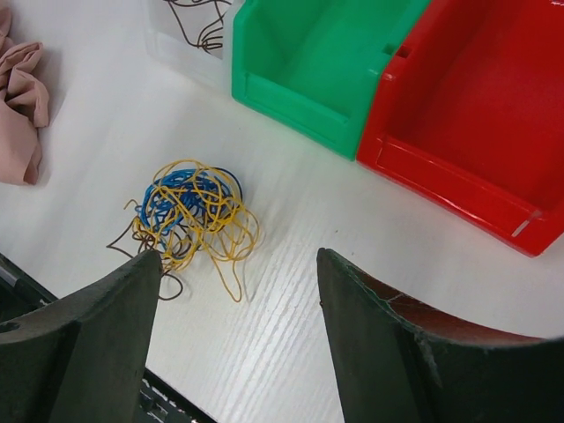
Q1. Left or right: which way must the jaws travel to line up with the red tray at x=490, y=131?
A1. right

Q2. How far do I need to slide sideways to line up with the white bin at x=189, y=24?
A2. left by 54 mm

Q3. how far forward must the claw go to be level with the red tray
A3. 125 mm

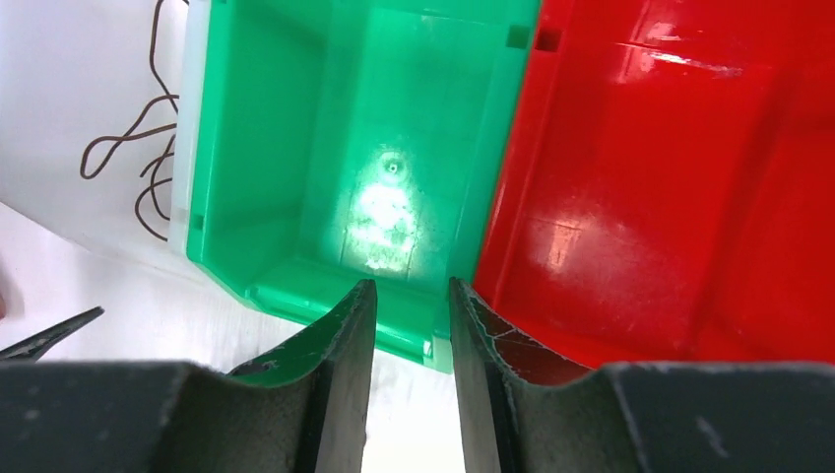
Q4. Left or right: which way must the jaws travel to line up with the red tray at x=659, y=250?
A4. right

Q5. how far forward must the claw go to be level with the red tray
A5. 42 mm

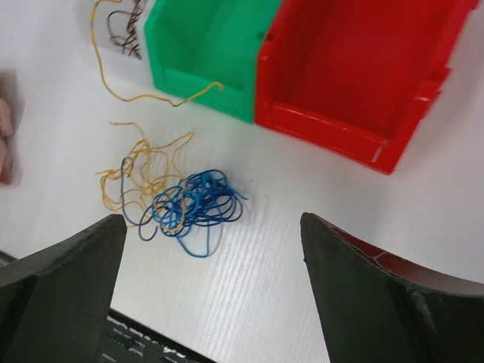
Q6. Left or right: which way must the jaws travel to line up with the red tray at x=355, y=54?
A6. right

Q7. how far forward must the claw go to be level with the red tray
A7. 193 mm

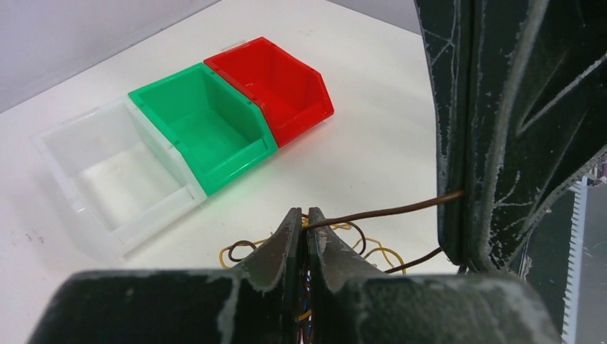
Q8. Left or right: which way must the jaws travel to line up with the red bin at x=270, y=77?
A8. left

Q9. how far forward must the claw go to be level with the white bin at x=127, y=182
A9. 182 mm

